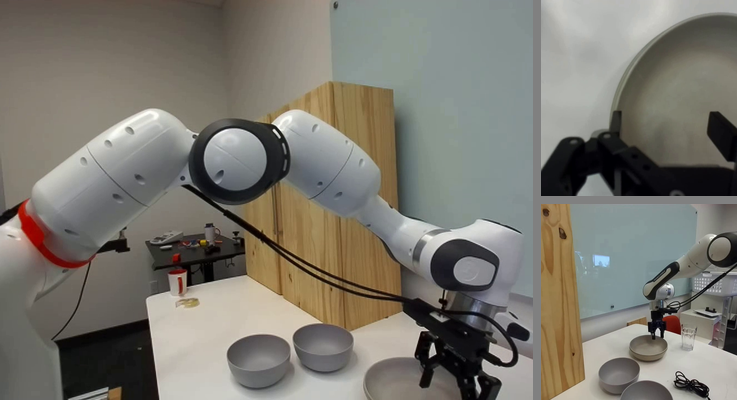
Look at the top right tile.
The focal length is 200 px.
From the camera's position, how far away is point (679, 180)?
0.087 metres

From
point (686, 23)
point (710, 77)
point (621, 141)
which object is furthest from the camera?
point (710, 77)

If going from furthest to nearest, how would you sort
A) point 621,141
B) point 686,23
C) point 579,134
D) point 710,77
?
point 710,77 → point 579,134 → point 686,23 → point 621,141

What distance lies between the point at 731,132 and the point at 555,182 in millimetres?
107

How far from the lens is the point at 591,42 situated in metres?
0.217

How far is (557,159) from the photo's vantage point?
3.78 inches

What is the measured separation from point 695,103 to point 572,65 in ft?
0.486

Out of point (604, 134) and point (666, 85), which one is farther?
point (666, 85)

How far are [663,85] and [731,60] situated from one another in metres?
0.087

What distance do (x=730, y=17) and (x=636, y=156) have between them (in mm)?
184

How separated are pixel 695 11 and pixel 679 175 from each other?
0.210 metres

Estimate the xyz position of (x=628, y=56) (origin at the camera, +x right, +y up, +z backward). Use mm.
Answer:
(-12, 48, -227)

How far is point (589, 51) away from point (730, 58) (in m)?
0.163

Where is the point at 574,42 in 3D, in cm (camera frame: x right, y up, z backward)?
(-6.9, 6.0, -21.3)

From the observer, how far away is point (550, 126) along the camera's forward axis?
214 mm

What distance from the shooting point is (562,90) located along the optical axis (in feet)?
0.702

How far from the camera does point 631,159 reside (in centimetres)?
9.1

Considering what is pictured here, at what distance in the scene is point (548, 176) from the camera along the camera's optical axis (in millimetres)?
85

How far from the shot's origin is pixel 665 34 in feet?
0.647

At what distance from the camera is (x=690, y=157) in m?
0.245

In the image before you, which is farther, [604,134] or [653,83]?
[653,83]

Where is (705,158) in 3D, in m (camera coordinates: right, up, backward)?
(0.081, -0.074, -0.248)
